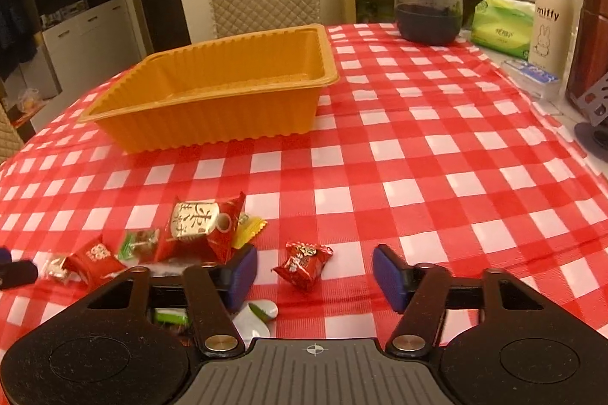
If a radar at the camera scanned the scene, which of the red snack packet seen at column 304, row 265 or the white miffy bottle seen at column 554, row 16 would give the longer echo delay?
The white miffy bottle
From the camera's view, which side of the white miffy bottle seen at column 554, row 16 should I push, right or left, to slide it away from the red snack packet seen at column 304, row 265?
Left
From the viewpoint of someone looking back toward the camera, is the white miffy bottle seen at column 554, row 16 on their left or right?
Left
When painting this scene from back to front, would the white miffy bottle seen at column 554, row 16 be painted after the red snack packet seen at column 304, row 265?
No
